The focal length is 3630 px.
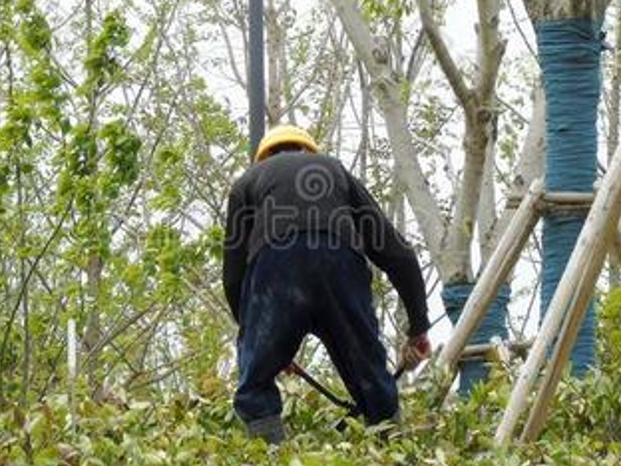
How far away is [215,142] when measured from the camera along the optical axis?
4254 cm

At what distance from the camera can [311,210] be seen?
15.2 metres

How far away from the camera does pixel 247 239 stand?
15578 millimetres

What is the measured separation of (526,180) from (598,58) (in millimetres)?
5399

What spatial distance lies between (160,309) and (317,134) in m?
18.5

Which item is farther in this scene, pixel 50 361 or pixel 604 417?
pixel 50 361

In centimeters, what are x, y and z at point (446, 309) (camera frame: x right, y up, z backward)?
(72, -40, -1914)

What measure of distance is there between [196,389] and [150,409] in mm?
1658

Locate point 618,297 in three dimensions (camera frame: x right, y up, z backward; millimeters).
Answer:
(1558, -328, -18460)

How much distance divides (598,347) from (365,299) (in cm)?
404

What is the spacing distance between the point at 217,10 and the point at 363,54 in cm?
2467

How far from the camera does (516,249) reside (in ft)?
49.7

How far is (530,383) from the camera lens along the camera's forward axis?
12258mm

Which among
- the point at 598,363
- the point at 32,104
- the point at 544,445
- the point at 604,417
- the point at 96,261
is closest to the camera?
the point at 544,445

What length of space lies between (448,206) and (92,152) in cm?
2268

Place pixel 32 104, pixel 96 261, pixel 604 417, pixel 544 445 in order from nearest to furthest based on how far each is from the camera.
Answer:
1. pixel 544 445
2. pixel 604 417
3. pixel 32 104
4. pixel 96 261

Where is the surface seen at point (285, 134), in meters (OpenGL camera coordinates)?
(-0.11, 0.44, -16.08)

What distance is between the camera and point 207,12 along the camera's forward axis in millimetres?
45390

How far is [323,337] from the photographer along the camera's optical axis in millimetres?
15349

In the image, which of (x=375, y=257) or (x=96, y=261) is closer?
(x=375, y=257)

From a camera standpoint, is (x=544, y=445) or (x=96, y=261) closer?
(x=544, y=445)

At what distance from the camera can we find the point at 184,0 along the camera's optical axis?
1741 inches

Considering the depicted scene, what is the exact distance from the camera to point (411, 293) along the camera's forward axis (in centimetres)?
1590
